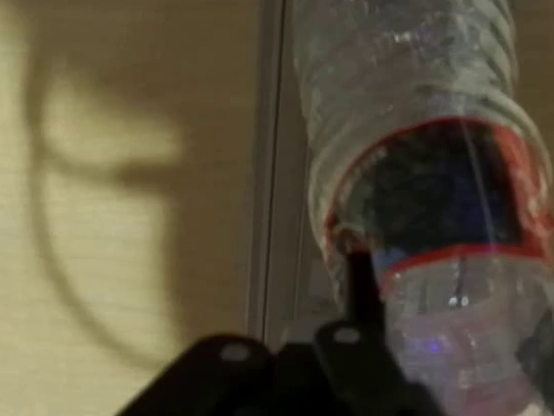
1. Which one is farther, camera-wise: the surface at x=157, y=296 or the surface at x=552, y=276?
the surface at x=157, y=296
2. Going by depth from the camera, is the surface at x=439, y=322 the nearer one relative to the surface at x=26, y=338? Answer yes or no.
yes
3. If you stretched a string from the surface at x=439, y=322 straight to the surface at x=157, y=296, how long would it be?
around 9.3 inches
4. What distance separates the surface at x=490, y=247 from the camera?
around 5.7 inches
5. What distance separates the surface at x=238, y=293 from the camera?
around 13.5 inches
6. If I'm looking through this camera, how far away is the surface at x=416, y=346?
around 5.5 inches
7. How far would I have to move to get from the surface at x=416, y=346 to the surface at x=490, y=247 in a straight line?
around 1.0 inches
